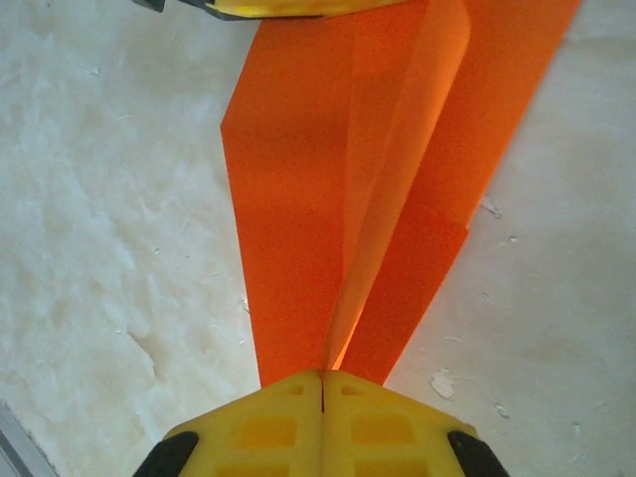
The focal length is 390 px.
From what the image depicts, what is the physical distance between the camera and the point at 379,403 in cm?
7.3

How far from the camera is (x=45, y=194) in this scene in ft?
0.642

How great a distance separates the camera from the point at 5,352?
0.205 meters

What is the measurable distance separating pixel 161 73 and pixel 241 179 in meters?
0.065

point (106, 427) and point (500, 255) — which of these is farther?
point (106, 427)

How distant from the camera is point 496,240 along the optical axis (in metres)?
0.108

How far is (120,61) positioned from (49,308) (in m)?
0.124

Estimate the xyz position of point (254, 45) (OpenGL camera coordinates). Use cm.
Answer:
(-2.3, 7.3, -14.3)

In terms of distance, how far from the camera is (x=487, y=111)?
0.109 meters

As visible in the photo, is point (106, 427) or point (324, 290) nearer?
point (324, 290)

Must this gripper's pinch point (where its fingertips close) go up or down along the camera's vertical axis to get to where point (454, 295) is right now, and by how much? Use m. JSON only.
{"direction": "up", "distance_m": 0.020}

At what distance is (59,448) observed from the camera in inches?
7.24

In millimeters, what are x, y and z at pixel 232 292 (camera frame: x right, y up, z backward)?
(-32, -18, -145)

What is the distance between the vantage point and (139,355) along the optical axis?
0.537 feet

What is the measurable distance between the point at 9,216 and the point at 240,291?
15.6 centimetres

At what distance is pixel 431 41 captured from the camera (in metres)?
0.114

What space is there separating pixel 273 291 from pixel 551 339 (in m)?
0.085

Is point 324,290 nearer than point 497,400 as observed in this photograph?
No

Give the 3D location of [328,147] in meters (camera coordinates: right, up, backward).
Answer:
(0.003, 0.032, -0.131)

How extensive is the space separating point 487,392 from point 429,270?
0.037 metres

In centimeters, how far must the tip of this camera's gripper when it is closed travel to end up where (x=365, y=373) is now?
3.1

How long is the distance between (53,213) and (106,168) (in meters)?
0.043

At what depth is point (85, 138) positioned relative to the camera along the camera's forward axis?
0.184 metres

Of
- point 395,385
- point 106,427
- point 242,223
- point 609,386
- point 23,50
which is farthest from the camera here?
point 23,50

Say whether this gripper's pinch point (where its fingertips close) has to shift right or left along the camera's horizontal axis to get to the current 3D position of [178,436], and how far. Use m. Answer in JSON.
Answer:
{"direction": "left", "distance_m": 0.023}

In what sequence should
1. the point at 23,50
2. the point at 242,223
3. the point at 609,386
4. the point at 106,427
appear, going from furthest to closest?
the point at 23,50
the point at 106,427
the point at 242,223
the point at 609,386

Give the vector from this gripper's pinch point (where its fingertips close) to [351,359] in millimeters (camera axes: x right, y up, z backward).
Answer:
(10, -1, -29)
